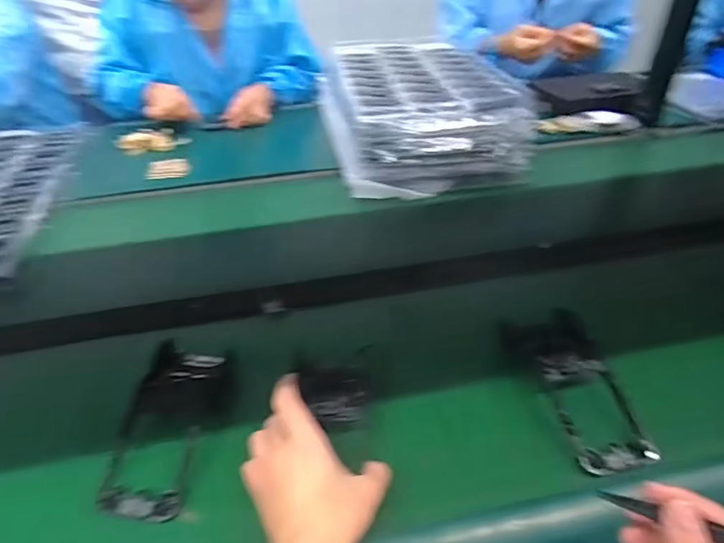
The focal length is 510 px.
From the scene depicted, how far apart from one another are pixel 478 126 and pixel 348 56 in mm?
405

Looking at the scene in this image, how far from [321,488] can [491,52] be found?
1225 mm

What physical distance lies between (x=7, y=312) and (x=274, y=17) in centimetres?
87.2

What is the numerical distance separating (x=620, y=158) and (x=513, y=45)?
0.368m

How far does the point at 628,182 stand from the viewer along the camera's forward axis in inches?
44.16

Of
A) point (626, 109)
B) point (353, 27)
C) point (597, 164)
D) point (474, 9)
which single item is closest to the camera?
point (626, 109)

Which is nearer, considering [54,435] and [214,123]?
[54,435]

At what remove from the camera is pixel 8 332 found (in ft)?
2.072

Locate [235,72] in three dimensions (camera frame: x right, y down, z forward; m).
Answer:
(-0.296, -0.462, 1.172)

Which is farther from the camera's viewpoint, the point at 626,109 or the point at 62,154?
the point at 626,109

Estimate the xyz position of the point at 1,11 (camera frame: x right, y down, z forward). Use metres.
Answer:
(-0.795, -0.572, 1.085)

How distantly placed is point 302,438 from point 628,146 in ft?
3.439

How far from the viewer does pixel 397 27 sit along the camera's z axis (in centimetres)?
152.9

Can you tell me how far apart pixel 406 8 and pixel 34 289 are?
1251 millimetres

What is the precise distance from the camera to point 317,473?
0.386m

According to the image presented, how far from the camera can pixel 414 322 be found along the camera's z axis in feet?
2.036

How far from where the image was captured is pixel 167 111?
1.049 meters

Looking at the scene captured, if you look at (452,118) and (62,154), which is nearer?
(452,118)

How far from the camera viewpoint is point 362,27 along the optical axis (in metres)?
1.567

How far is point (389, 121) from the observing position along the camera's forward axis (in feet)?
2.668

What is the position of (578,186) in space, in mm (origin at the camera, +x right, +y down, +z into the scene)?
(500, -197, 1203)

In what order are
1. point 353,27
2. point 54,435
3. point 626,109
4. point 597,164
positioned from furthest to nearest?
point 353,27, point 597,164, point 626,109, point 54,435

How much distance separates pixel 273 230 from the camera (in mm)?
992
